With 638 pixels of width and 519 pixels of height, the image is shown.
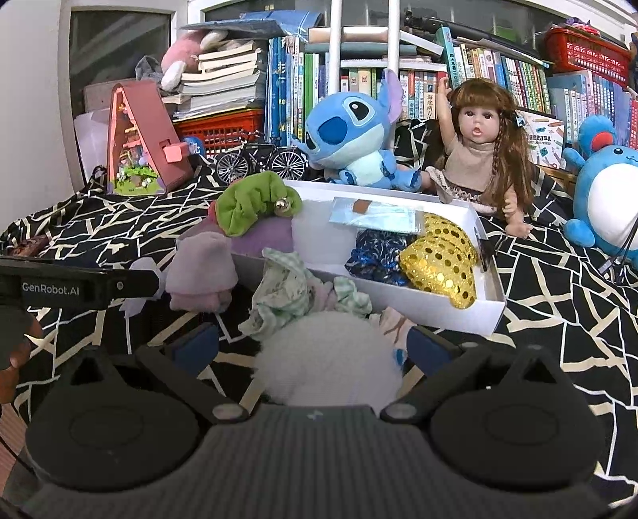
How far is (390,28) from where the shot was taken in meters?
0.40

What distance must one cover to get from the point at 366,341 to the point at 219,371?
0.335ft

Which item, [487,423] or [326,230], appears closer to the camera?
[487,423]

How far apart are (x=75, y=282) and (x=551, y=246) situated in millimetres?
512

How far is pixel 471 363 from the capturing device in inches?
2.85

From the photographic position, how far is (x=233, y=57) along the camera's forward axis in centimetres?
51.6

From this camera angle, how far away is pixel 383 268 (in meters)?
0.25

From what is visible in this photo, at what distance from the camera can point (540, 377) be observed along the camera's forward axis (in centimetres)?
6.1

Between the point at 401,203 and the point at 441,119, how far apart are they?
0.16 meters

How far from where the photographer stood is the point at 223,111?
0.53 meters

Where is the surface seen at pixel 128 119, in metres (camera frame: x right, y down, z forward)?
(-0.383, -0.278, 0.479)

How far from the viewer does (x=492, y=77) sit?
42.9cm

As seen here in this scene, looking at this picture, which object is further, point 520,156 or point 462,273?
point 520,156

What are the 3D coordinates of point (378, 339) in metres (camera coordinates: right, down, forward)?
(0.034, 0.045, 0.151)

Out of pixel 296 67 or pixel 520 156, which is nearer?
pixel 520 156

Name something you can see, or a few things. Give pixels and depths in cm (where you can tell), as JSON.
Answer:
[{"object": "white fluffy ball", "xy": [330, 359], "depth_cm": 14.7}, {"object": "green checked cloth", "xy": [295, 295], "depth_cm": 17.8}, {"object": "packaged mask", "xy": [375, 215], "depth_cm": 25.3}, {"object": "doll", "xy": [478, 151], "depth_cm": 38.3}, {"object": "Stitch plush", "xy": [351, 132], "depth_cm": 41.3}, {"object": "blue round plush", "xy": [606, 187]}]

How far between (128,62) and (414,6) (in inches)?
31.17

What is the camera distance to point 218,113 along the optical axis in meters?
0.54
